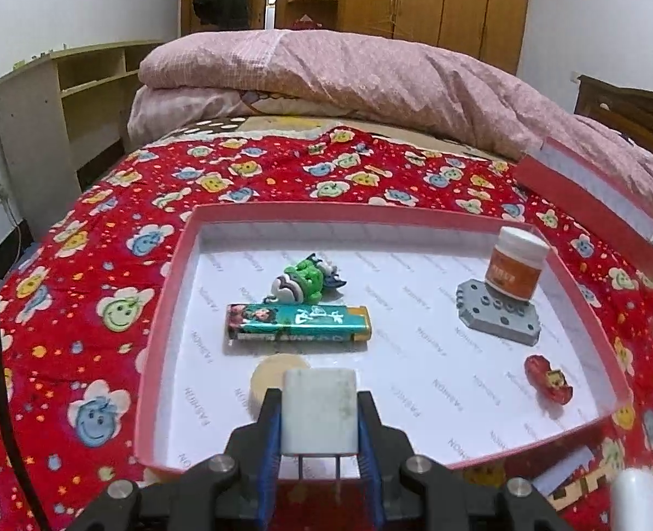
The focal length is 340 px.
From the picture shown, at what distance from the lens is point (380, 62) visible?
0.65 m

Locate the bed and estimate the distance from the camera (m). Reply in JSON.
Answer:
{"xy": [72, 279], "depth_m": 0.197}

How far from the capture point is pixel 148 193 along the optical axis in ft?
1.03

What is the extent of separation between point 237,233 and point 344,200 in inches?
4.32

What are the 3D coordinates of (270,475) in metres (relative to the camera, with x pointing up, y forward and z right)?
(-0.054, 0.073, -0.014)

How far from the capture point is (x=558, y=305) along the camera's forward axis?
0.22 metres

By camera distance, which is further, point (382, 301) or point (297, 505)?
point (382, 301)

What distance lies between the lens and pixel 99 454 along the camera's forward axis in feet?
0.39

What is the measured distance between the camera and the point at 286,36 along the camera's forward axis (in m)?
0.69

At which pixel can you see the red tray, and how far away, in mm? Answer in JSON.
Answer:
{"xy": [169, 292], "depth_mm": 164}

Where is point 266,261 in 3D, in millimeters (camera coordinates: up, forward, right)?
(3, 227, -41)

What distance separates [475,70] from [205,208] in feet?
2.69

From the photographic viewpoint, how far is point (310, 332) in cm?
17.4

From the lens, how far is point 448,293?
22.2cm

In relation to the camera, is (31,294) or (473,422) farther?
(31,294)

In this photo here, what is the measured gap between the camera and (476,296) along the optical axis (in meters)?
0.21

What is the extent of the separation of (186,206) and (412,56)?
0.67 meters

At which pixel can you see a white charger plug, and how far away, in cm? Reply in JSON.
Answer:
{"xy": [320, 410], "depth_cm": 9.9}

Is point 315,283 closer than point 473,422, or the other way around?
point 473,422

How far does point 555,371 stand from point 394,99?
0.63m
